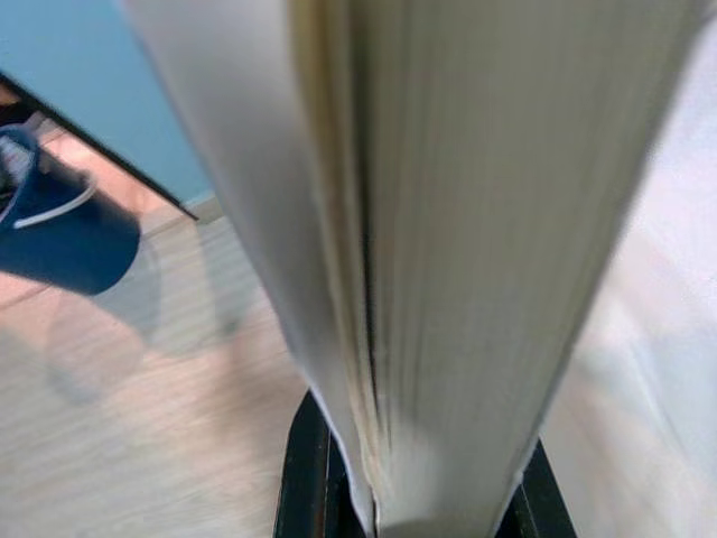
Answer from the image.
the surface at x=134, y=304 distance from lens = 88.3 centimetres
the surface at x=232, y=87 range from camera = 5.1 centimetres
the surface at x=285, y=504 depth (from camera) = 6.2 centimetres
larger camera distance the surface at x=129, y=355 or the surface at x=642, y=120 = the surface at x=129, y=355
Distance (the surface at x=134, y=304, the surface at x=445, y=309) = 95.3 centimetres
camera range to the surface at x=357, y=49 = 3.7 centimetres
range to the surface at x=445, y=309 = 4.4 centimetres
